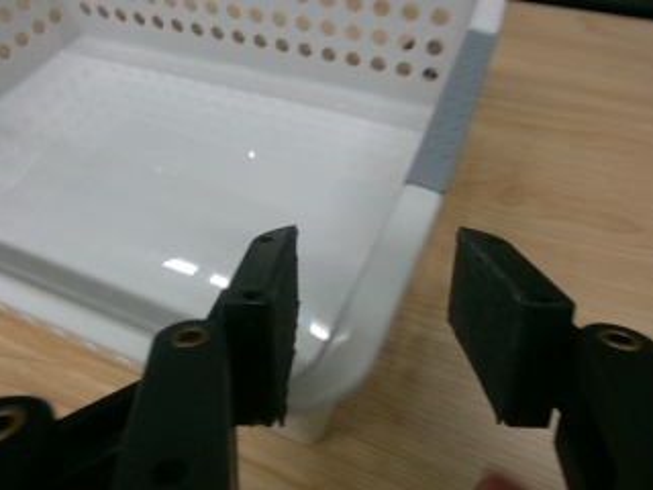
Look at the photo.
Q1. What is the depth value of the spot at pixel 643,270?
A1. Its depth is about 7.5 inches.

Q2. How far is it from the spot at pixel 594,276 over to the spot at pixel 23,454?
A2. Around 8.1 inches, point to point.

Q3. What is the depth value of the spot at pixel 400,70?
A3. The depth is 9.5 inches.

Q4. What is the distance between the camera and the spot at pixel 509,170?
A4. It's about 8.9 inches away.

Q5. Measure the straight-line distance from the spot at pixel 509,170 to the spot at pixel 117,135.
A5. Looks like 8.5 inches.

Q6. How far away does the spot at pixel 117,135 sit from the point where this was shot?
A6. 10.0 inches or so.

